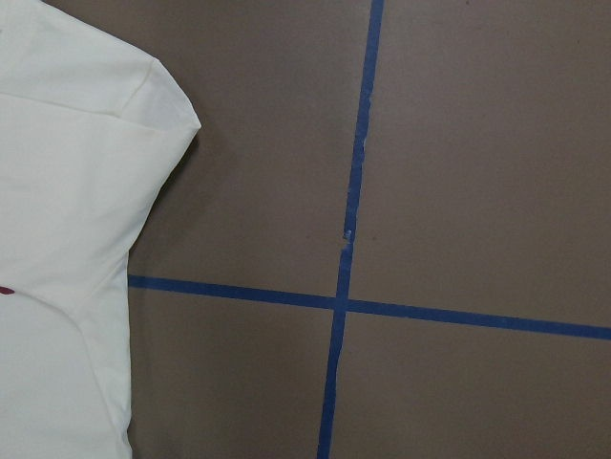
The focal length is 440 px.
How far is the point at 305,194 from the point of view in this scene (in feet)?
1.218

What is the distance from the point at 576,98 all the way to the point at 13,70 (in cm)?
48.0

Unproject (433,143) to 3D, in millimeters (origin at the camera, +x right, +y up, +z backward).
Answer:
(108, 71, -374)

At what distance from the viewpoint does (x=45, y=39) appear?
1.229ft

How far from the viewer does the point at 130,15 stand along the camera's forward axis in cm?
37.6

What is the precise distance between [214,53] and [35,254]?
224 millimetres

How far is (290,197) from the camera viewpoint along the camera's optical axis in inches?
14.61

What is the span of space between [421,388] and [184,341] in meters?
0.200

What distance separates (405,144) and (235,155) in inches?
5.66

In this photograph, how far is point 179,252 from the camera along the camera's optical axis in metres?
0.368

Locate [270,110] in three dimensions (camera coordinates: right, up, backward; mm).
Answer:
(-30, 100, -374)

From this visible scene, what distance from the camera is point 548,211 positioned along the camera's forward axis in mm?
373

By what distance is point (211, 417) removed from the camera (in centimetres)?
36.3

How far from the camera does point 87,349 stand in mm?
362

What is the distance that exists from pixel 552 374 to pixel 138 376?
344 mm

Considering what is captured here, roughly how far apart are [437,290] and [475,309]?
0.117ft

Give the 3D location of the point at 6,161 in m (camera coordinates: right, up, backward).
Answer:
(-0.251, 0.056, -0.368)

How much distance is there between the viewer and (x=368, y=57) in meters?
0.376
